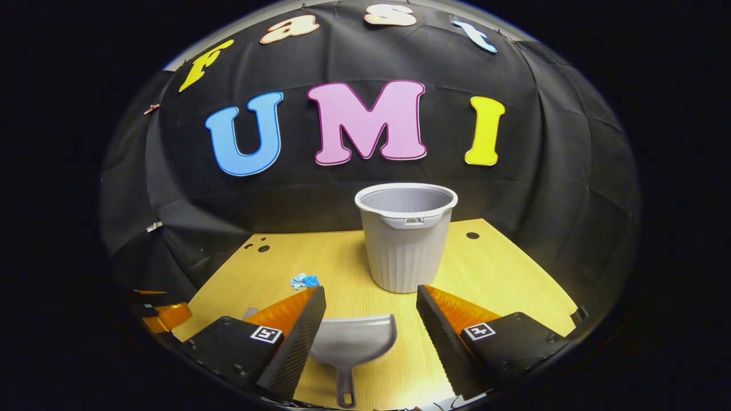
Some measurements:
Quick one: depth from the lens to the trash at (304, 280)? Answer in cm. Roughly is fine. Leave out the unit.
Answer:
42
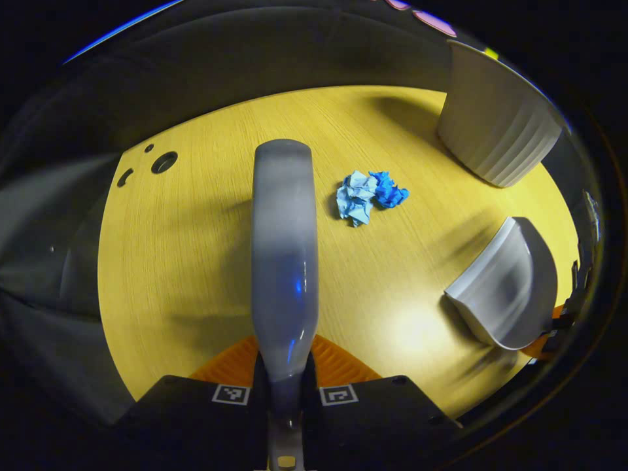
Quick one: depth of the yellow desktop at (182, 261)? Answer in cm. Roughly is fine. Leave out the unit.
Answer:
19
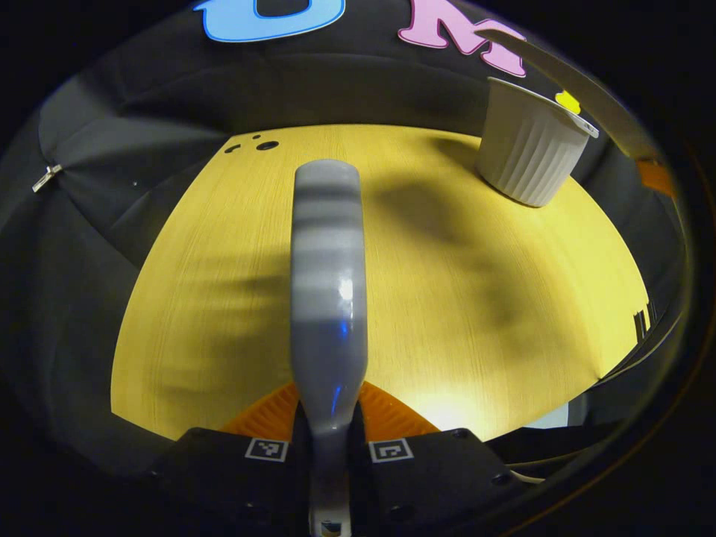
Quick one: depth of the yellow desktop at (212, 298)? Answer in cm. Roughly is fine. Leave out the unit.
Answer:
21
